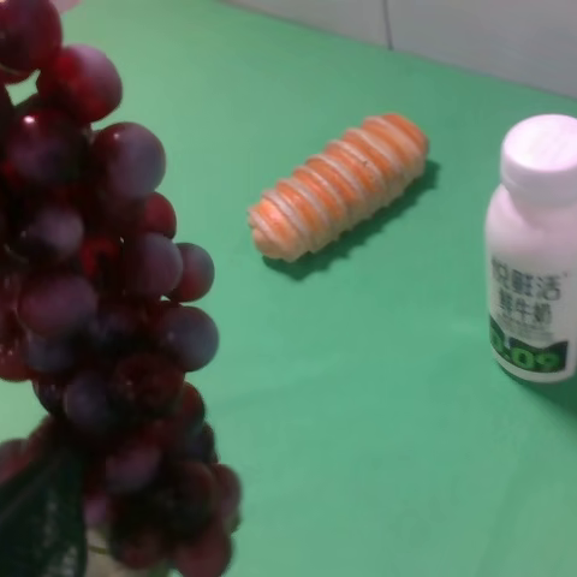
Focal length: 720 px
(1) Which way should the wrist camera pan, left or right, to push the bottle located at (548, 213) out of the image soonest?
Solution: left
(2) Which direction, right or left, do you sweep the bottle located at (548, 213) to get it closer to the gripper, as the camera sees it?
Solution: left
